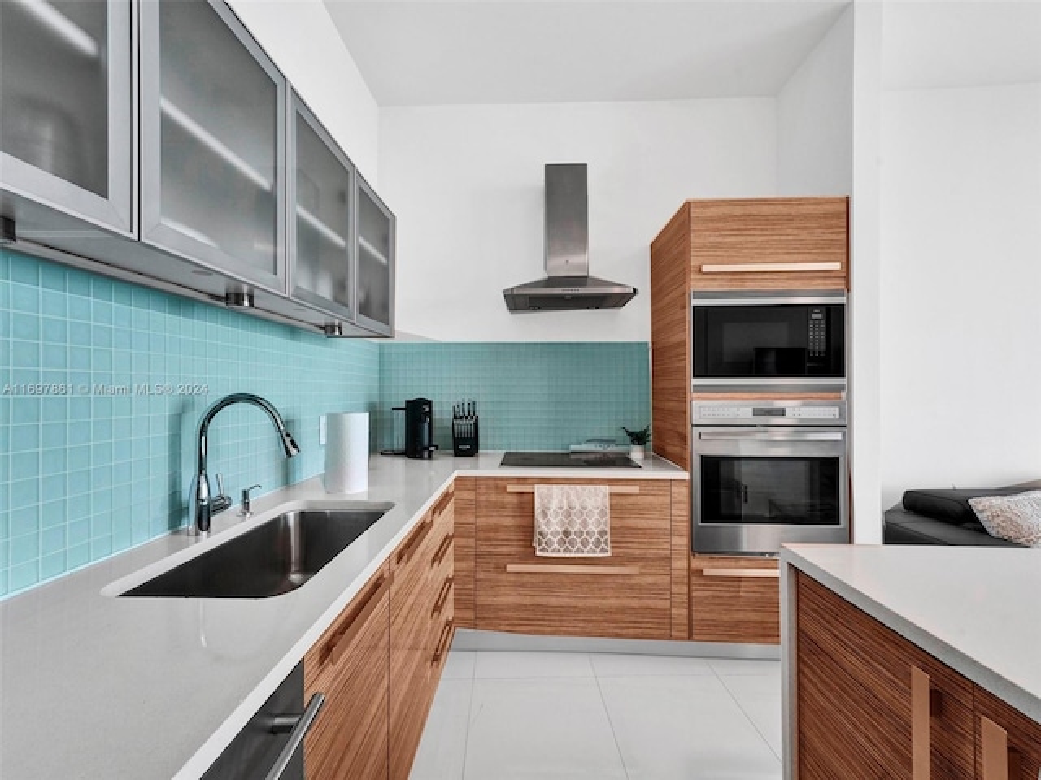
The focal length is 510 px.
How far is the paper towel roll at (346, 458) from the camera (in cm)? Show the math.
Endpoints: (347, 412), (346, 495)
Actual size ≈ 29.7 cm
Size in pixels = √((347 − 346)² + (495 − 412)²) = 83 px
Depth = focal length × actual size ÷ size in pixels = 510 × 29.7 ÷ 83 = 182.5 cm
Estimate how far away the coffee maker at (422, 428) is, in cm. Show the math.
Endpoints: (420, 397), (420, 459)
Actual size ≈ 33.4 cm
Size in pixels = 459 − 397 = 62 px
Depth = focal length × actual size ÷ size in pixels = 510 × 33.4 ÷ 62 = 274.7 cm
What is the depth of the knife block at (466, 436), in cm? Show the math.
Endpoints: (464, 416), (466, 456)
Actual size ≈ 22.7 cm
Size in pixels = √((466 − 464)² + (456 − 416)²) = 40 px
Depth = focal length × actual size ÷ size in pixels = 510 × 22.7 ÷ 40 = 289.4 cm
